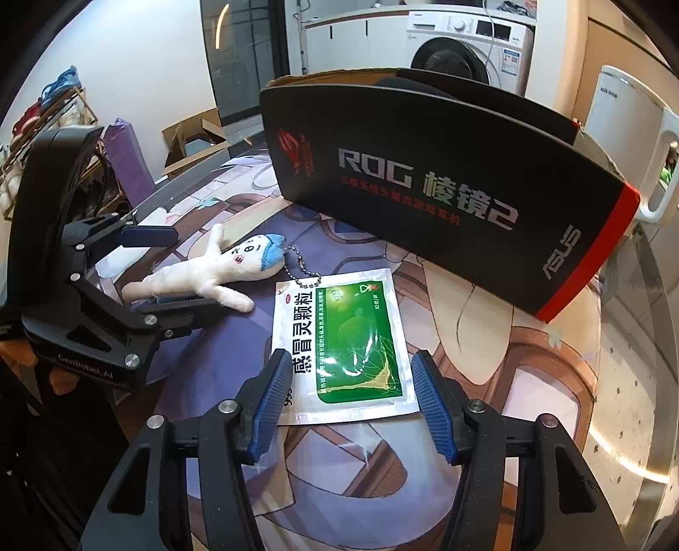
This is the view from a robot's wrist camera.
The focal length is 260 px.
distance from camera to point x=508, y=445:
61 millimeters.
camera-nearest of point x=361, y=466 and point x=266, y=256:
Point x=361, y=466.
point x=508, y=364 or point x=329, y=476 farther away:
Point x=508, y=364.
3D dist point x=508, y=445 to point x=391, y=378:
70 millimeters.
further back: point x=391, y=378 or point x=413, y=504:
Point x=391, y=378.
